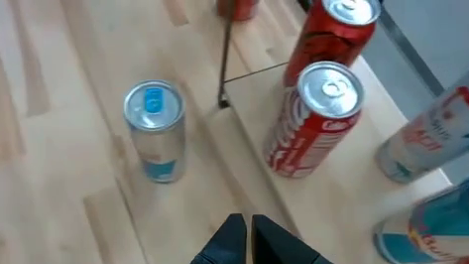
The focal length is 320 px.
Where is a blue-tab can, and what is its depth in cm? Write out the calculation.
Location: (154, 102)
Opposite edges: (131, 131), (184, 131)
Span in the image = 184 - 131 = 53 px
Actual span ≈ 4.8 cm
Depth = focal length × actual span / span in the image = 320 × 4.8 / 53 = 29.0 cm
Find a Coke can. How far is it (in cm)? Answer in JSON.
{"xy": [319, 114], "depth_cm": 24.9}
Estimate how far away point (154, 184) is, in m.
0.390
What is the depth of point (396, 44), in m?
1.701
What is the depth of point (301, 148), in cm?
28.9
